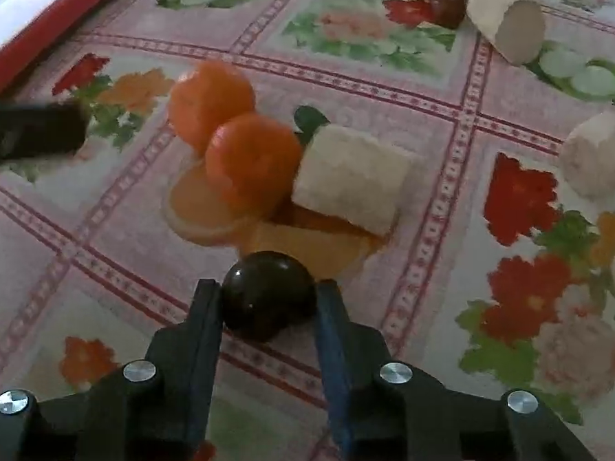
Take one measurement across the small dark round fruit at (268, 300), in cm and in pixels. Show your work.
True size ≈ 2.6 cm
Endpoints: (268, 251), (268, 340)
Size in pixels = 340 - 251 = 89 px
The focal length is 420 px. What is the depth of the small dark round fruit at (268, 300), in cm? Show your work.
Depth = focal length × true size / size in pixels = 420 × 2.6 / 89 = 12.3 cm
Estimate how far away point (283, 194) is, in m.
0.144
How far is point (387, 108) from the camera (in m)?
0.175
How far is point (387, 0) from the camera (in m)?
0.227
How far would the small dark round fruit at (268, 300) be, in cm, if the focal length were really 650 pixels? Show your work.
Depth = focal length × true size / size in pixels = 650 × 2.6 / 89 = 19.0 cm
